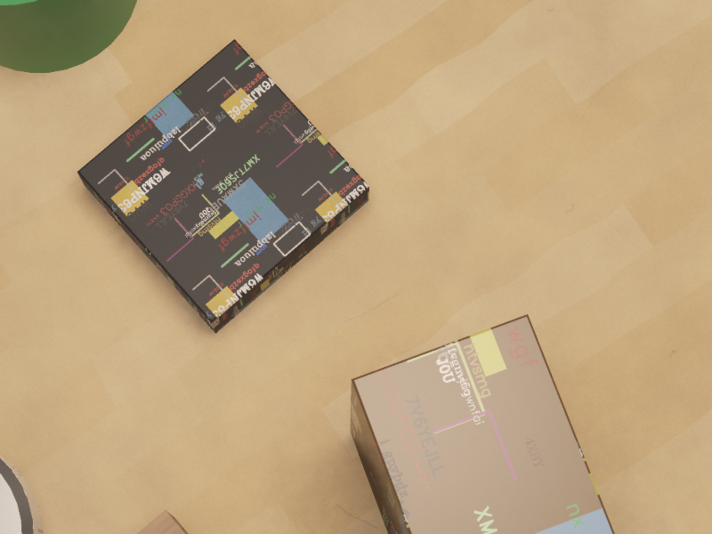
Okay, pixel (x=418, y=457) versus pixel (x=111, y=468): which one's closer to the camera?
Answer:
Pixel (x=418, y=457)
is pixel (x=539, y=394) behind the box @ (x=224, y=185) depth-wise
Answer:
No
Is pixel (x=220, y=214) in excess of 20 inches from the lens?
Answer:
Yes
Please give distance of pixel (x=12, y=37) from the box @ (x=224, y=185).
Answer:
4.1 inches
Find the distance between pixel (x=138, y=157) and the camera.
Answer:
32.0 inches
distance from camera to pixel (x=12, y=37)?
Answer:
31.6 inches
